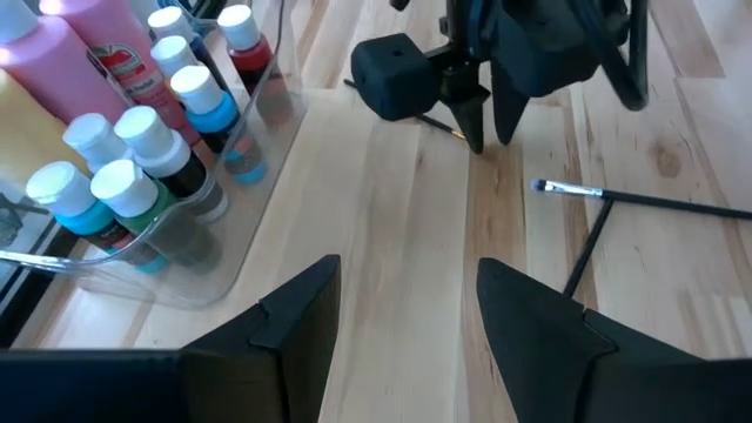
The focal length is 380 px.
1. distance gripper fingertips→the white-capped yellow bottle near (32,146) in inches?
9.9 in.
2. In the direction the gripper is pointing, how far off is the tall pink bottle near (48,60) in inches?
5.8 in.
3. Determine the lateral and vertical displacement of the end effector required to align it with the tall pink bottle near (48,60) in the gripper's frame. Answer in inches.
8.2 in left, then 2.6 in up.
